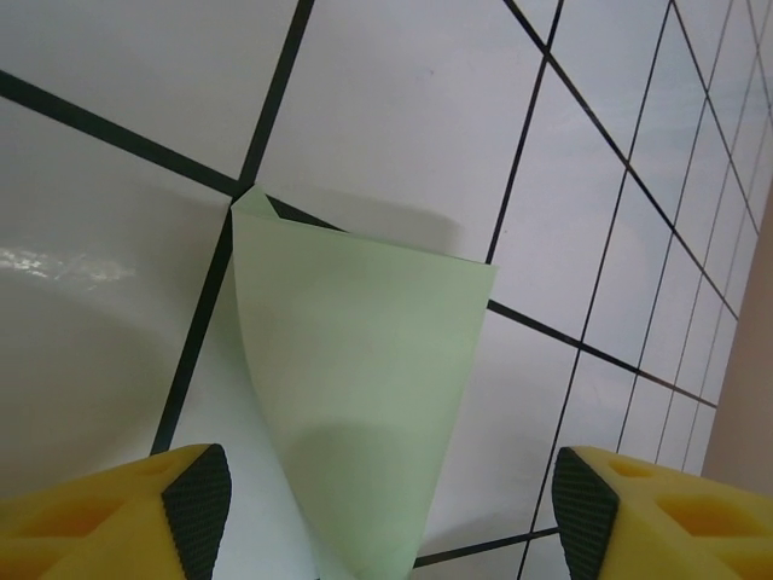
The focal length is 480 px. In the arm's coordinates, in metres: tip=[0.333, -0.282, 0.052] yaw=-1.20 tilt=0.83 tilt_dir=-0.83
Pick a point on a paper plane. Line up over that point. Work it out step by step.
Paper plane: at (362, 387)
Where the gripper would land: (280, 407)
Offset right in the picture ≈ 0.025 m
Offset up in the picture ≈ 0.000 m
Picture right, in the arm's axes = (cos(yaw), sin(yaw)) = (cos(-1.20), sin(-1.20)) = (0.362, -0.932)
Picture up, in the arm's axes = (-sin(yaw), cos(yaw)) = (0.932, 0.362)
Move = offset right × picture right + offset up × picture up = 0.025 × (0.362, -0.932) + 0.000 × (0.932, 0.362) = (0.009, -0.023) m
Target = tip + move = (0.333, -0.282) + (0.009, -0.023) = (0.342, -0.305) m
Length of the move = √(0.009² + (-0.023)²) = 0.025 m
Already lined up (within 0.02 m)? 0.025 ≥ 0.02, so no
